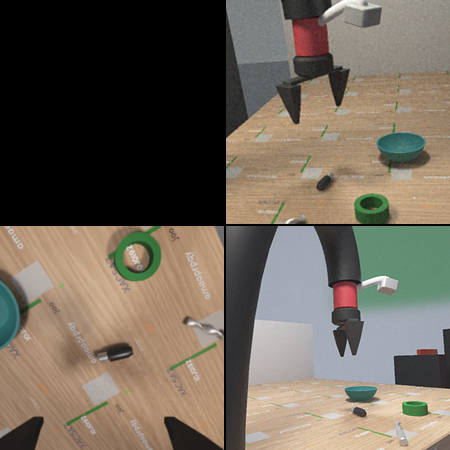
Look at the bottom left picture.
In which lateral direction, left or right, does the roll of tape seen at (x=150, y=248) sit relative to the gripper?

Right.

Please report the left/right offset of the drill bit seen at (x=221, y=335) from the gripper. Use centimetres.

Right 13.9 cm.

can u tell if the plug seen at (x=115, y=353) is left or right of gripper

Right.

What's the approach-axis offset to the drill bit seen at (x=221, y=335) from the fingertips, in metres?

Approx. 0.110 m.

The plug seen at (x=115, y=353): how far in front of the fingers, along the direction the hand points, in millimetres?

Approx. 102 mm.

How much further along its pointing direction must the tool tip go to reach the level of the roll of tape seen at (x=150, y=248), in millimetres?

Approx. 103 mm.

